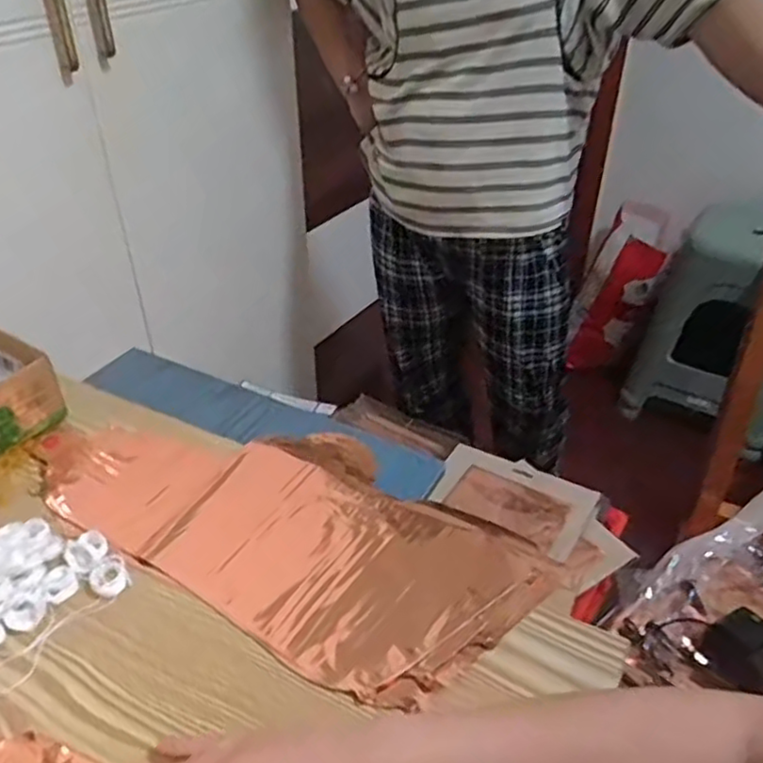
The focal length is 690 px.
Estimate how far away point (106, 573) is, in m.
0.501
